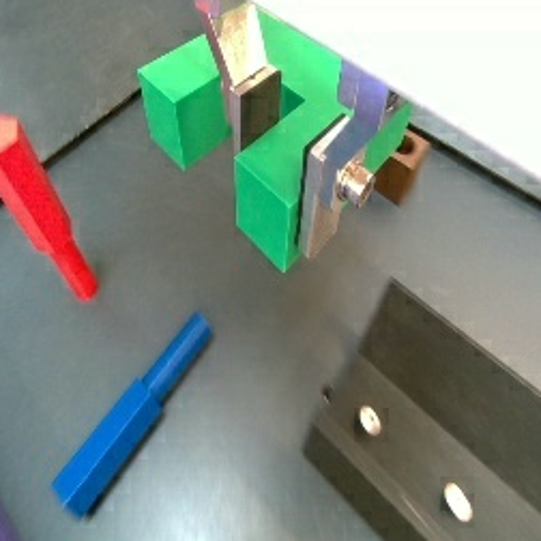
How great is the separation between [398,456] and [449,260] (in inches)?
4.81

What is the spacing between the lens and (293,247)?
14.9 cm

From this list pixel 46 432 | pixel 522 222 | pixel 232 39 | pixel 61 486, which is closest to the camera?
pixel 232 39

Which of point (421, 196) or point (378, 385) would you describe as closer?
point (378, 385)

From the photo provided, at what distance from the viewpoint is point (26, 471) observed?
18.2cm

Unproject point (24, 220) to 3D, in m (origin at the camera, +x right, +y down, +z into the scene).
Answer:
(-0.131, -0.020, 0.174)

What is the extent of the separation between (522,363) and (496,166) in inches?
5.07

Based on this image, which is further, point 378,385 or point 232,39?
point 378,385

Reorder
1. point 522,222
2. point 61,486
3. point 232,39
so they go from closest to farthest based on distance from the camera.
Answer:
point 232,39 → point 61,486 → point 522,222

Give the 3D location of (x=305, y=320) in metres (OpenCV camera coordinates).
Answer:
(0.024, 0.025, 0.226)

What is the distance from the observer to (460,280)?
0.24 meters

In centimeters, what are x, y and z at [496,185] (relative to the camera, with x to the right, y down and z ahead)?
(19.0, -5.3, 28.4)

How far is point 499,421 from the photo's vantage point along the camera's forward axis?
177 millimetres

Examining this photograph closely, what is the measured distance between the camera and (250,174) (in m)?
0.14

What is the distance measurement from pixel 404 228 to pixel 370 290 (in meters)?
0.06

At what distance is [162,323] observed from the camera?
22.3 centimetres

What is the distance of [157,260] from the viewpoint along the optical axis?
24.5 cm

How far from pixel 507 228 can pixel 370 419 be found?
174 mm

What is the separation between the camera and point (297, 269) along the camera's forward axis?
0.24 meters

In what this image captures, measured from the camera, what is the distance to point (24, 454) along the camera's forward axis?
18.6 centimetres

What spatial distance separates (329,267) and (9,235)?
246 mm

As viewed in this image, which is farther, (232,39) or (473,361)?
(473,361)

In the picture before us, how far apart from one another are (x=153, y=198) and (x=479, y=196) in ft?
0.88
